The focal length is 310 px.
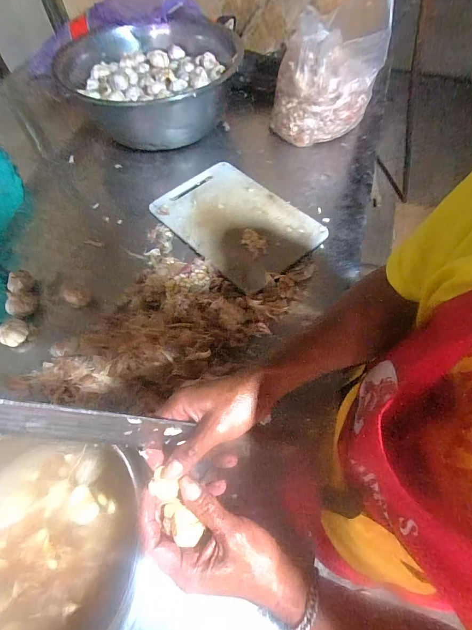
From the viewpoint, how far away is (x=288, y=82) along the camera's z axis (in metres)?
0.775

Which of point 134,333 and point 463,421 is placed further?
point 134,333

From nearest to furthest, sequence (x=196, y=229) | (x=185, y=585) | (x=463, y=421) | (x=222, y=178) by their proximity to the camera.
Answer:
(x=463, y=421) < (x=185, y=585) < (x=196, y=229) < (x=222, y=178)

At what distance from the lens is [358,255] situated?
2.142ft

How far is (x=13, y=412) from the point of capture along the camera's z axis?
0.725 ft

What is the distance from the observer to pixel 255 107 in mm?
933

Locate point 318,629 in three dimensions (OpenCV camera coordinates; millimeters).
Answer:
(67, 254, 244)

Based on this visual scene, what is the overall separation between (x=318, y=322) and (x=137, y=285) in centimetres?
35.1

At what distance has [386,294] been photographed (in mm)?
599

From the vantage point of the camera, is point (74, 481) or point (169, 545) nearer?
point (169, 545)

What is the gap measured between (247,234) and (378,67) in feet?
1.656

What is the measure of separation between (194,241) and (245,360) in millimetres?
282

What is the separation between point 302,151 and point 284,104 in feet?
0.380

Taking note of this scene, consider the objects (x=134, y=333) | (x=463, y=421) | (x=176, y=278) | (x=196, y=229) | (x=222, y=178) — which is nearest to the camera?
(x=463, y=421)

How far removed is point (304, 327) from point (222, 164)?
47.5 cm

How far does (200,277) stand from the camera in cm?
61.1

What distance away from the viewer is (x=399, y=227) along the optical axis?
167.7 centimetres

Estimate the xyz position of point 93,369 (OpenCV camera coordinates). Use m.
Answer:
(-0.226, 0.086, 0.498)

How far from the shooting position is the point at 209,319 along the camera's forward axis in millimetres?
546

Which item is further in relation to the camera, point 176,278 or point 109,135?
point 109,135

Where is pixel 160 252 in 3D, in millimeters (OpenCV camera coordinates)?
(-159, -132, 671)

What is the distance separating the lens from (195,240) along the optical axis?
66.0 centimetres

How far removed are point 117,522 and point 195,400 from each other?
23.7 centimetres
